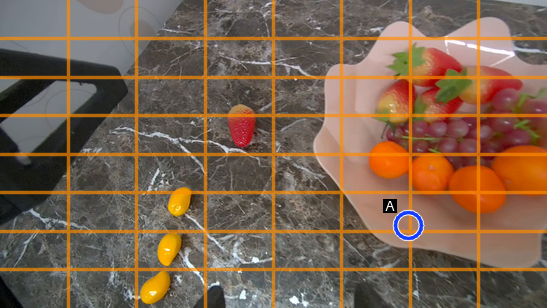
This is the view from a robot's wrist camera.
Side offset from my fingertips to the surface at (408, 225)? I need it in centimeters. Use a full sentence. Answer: To be in line with the surface at (408, 225), the fingertips should slide 11.8cm right.
